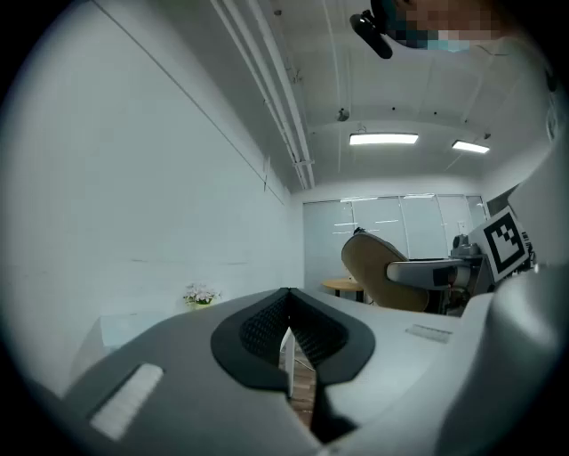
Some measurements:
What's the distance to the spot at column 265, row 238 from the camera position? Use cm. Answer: 167.1 centimetres or so.
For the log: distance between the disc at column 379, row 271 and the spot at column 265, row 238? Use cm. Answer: Around 154.3 centimetres, point to point.
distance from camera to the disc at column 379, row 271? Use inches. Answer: The disc at column 379, row 271 sits about 7.3 inches away.
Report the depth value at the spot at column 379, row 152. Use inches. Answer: Looks like 99.5 inches.
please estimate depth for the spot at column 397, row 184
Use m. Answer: Close to 2.287 metres.
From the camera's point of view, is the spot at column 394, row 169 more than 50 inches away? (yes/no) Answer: Yes
